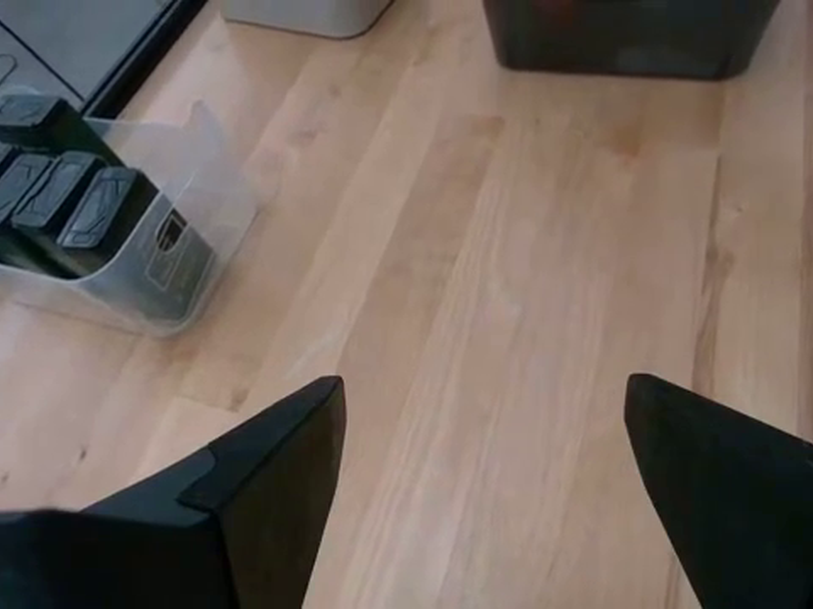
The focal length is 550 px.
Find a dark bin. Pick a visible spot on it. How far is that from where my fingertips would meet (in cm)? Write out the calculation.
Where the fingertips would meet: pixel (478, 406), depth ≈ 11.0 cm
Dark bin: pixel (678, 39), depth ≈ 35.5 cm
Ahead = object depth − fingertip depth = 35.5 − 11.0 = 24.5 cm
Right of the fingertips ≈ 15.3 cm
Down from the fingertips ≈ -19.6 cm
Distance = √(ahead² + right² + down²) = √(24.5² + 15.3² + (-19.6)²) = 34.9 cm
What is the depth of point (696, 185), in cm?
33.1
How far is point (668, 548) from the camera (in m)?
0.240
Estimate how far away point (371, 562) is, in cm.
26.1
